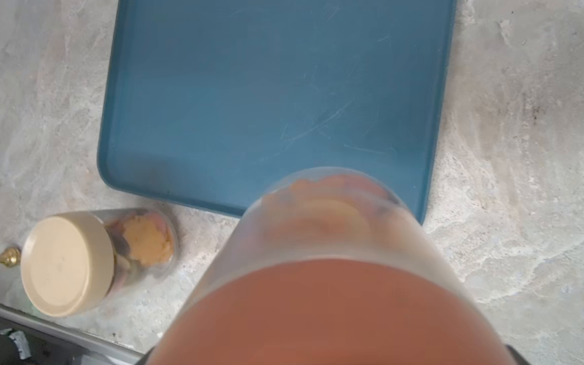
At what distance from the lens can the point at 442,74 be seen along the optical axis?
29.5 centimetres

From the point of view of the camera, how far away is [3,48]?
525 millimetres

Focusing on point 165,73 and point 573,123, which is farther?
point 165,73

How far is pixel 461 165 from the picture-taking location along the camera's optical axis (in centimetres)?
29.4

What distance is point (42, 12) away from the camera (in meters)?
0.496

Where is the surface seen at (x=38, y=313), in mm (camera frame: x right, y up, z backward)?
(-326, -157, -492)

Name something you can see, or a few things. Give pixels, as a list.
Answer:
- jar (331, 318)

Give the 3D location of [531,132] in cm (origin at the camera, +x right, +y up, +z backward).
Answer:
(20.9, 4.0, -27.2)

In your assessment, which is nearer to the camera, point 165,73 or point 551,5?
point 551,5

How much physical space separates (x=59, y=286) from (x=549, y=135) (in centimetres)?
43.6

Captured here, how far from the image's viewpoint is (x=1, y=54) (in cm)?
52.6

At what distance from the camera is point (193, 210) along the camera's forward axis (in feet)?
1.326

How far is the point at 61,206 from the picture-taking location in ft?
1.571

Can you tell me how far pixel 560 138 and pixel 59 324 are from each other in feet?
1.967

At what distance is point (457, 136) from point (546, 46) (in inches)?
4.03

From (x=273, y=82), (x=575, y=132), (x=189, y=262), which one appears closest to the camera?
(x=575, y=132)

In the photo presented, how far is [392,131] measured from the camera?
0.314 meters

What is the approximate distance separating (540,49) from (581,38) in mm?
31
